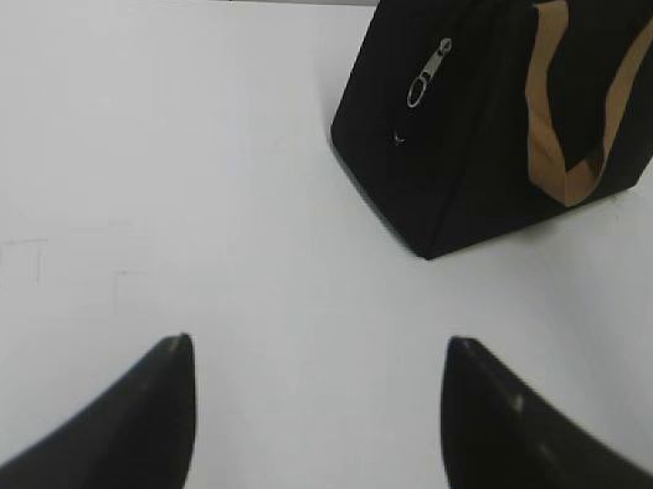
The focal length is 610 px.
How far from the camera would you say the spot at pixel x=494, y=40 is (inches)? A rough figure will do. 13 in
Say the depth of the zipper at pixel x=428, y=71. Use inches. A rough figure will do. 15 in
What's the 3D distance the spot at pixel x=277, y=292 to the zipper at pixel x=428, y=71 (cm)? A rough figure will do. 18 cm
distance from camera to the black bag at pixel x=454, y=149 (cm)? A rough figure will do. 38 cm
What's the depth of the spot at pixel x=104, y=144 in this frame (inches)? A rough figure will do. 20 in
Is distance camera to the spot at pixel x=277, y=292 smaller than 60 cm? yes
